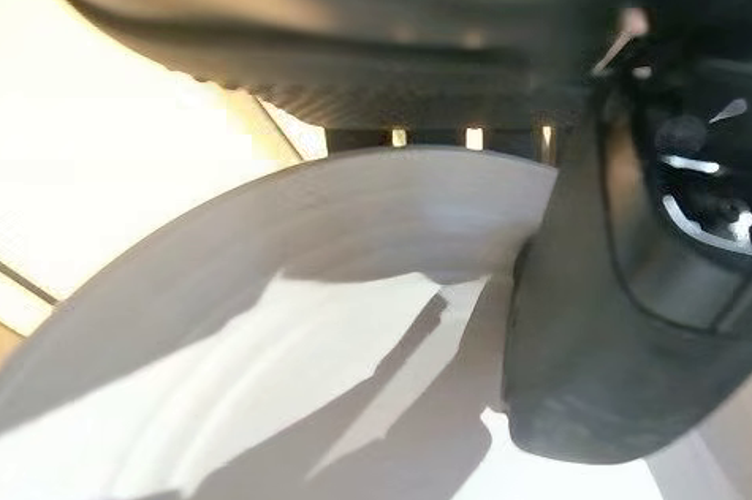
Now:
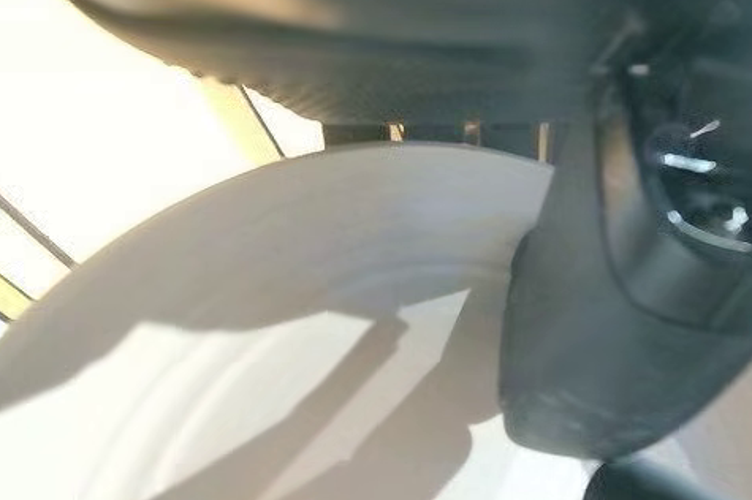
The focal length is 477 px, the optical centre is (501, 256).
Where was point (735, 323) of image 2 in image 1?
on the gripper
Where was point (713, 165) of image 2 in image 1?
on the gripper
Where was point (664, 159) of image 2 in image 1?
on the gripper
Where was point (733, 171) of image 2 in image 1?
on the gripper
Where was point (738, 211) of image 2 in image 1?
on the gripper
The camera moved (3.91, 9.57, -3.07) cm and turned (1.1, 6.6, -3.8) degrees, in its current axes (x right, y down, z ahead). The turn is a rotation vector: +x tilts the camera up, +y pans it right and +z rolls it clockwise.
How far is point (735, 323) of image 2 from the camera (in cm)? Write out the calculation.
Match in image 1: it moves with the camera, so can't triangulate
Depth by eye: about 5.5 cm
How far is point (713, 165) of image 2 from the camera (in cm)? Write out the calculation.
Match in image 1: it moves with the camera, so can't triangulate
Depth by eye: about 5.3 cm
